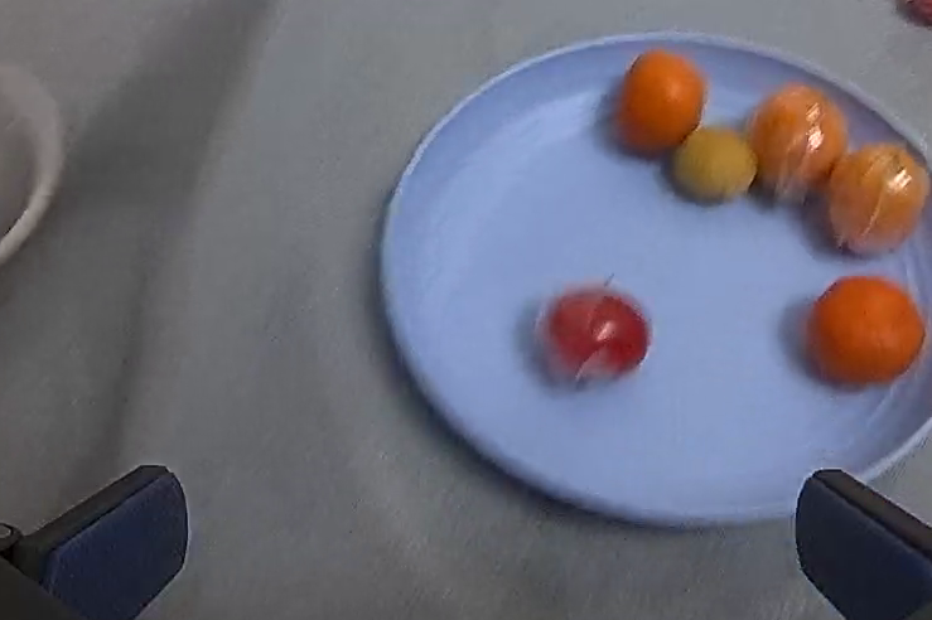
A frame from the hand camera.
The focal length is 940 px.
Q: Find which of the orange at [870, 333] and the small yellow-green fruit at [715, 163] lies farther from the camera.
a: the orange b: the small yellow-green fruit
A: b
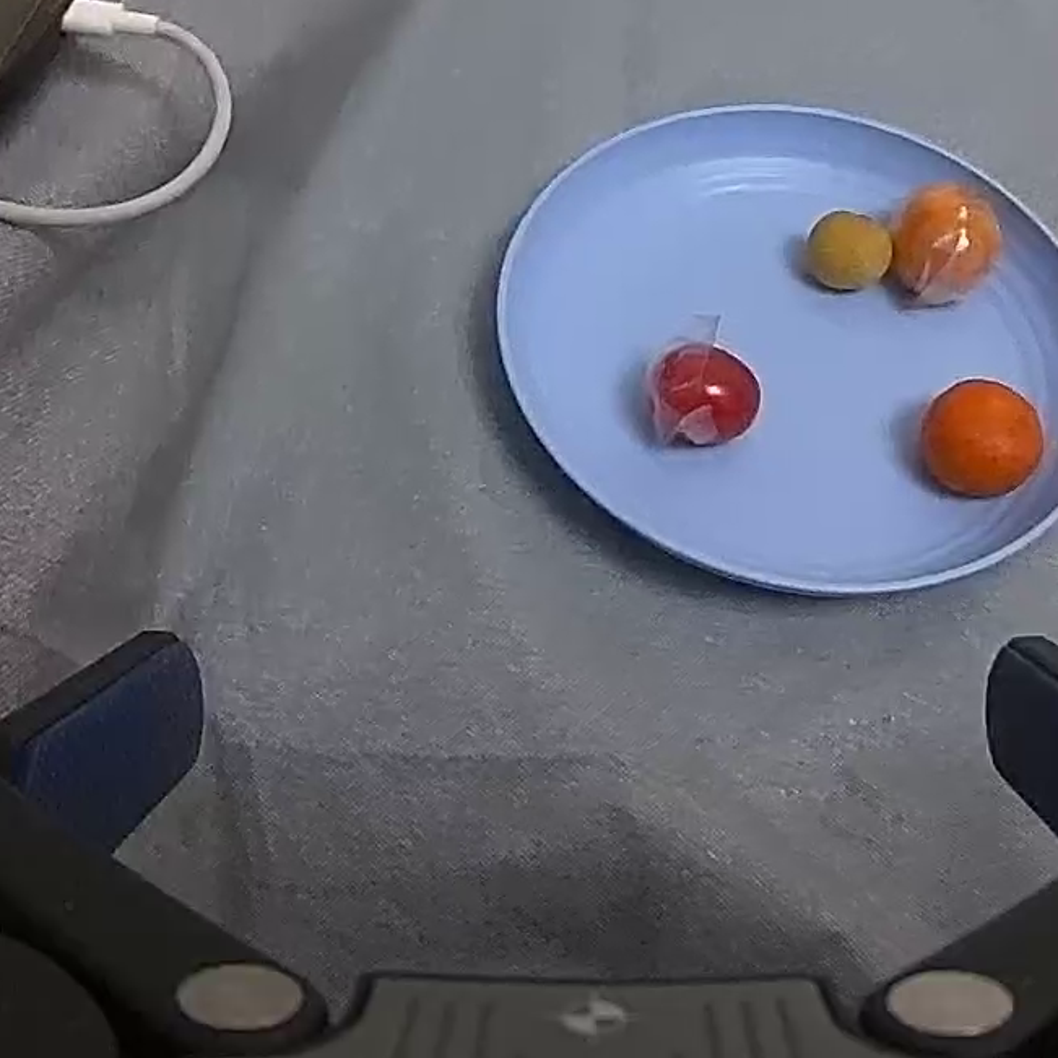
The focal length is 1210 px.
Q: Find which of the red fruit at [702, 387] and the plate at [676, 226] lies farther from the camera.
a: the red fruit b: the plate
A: b
